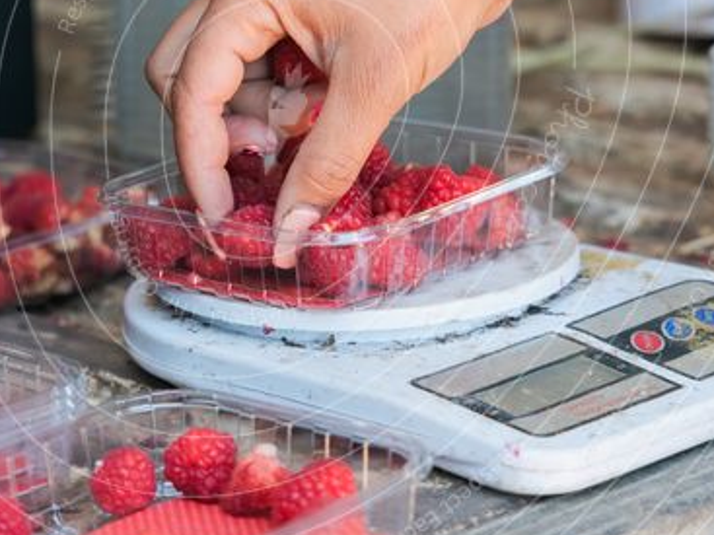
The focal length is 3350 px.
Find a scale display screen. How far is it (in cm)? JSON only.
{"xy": [545, 386], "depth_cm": 90.7}
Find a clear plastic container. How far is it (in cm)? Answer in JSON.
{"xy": [168, 528], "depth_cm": 85.0}
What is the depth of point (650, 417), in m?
0.894
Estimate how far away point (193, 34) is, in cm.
92.1
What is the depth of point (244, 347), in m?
0.932
